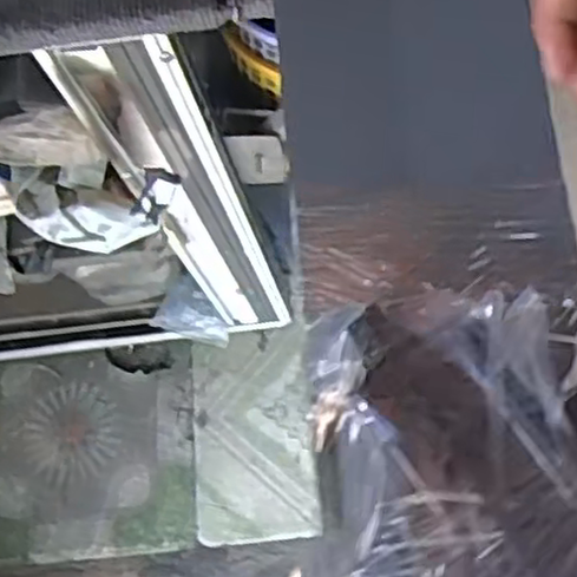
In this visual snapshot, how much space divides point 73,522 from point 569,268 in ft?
3.985

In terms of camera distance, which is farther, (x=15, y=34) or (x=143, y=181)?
(x=143, y=181)

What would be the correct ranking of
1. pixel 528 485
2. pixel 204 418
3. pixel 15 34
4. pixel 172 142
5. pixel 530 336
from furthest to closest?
pixel 204 418
pixel 172 142
pixel 15 34
pixel 530 336
pixel 528 485

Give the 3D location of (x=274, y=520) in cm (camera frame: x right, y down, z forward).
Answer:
(-2.1, 36.7, 139.2)

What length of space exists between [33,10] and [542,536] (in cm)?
39.2

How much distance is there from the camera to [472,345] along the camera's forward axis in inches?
13.17

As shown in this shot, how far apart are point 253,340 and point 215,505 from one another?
26.9 cm

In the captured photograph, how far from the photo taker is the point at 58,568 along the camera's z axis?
1400 mm

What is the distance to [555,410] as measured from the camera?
1.073ft

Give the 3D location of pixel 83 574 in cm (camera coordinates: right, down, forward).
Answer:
(-31.8, 44.3, 139.9)

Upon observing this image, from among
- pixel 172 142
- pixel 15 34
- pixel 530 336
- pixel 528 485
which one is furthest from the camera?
pixel 172 142

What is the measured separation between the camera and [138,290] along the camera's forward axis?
1281mm

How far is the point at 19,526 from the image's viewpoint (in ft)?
4.680

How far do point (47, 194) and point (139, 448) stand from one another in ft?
2.013

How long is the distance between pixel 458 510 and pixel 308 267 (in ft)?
0.397

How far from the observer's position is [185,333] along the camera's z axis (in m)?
1.327

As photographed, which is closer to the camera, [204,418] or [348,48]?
[348,48]

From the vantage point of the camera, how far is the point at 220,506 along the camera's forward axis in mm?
1399

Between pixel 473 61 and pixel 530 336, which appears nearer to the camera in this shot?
pixel 530 336

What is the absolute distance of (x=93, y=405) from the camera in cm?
146.5

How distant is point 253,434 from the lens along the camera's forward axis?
4.678 ft

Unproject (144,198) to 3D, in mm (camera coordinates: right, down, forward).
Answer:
(-136, -86, 824)

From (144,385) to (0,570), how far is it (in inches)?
13.87
